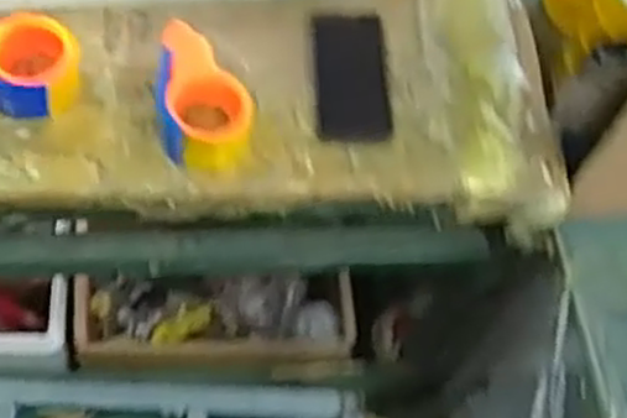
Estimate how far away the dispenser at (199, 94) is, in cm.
96.6
